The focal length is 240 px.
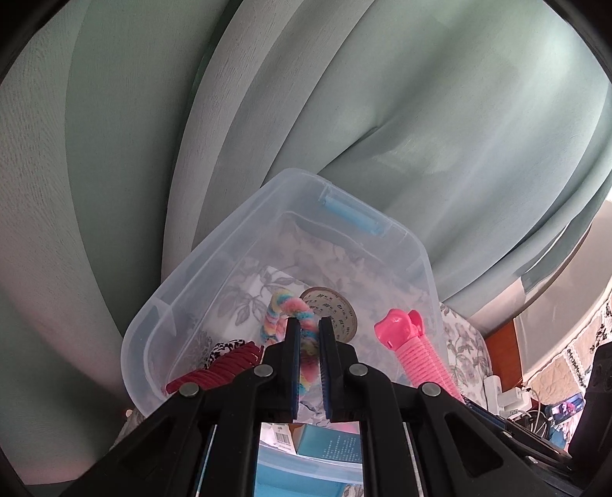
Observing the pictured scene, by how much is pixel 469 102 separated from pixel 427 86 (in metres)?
0.065

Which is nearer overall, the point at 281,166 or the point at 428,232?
the point at 281,166

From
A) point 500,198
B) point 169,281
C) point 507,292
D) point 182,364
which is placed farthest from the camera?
point 507,292

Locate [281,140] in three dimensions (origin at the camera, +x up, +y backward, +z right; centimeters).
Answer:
(14.1, -28.8, -3.2)

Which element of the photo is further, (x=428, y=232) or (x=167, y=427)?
(x=428, y=232)

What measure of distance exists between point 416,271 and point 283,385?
0.239 m

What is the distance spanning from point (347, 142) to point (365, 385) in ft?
1.130

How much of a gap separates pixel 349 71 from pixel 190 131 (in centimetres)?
21.5

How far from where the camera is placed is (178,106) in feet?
0.571

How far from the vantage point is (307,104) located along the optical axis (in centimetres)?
27.5

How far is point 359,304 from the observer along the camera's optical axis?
40.5 centimetres

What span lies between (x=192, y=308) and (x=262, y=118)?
215 millimetres

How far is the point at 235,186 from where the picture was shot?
0.300 meters

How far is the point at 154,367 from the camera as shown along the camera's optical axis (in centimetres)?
9.0

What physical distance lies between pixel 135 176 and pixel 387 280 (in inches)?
13.28

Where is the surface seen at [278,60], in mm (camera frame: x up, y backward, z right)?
(197, -190, -29)

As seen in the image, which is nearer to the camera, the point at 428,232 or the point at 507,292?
the point at 428,232

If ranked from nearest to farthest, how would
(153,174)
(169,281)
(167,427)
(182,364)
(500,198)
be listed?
(167,427) → (169,281) → (182,364) → (153,174) → (500,198)

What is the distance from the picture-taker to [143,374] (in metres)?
0.076

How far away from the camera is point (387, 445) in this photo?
43 millimetres

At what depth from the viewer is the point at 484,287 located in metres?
0.431

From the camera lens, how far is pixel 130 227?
220 millimetres

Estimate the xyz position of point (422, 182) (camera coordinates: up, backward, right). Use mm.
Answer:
(107, -336, 184)
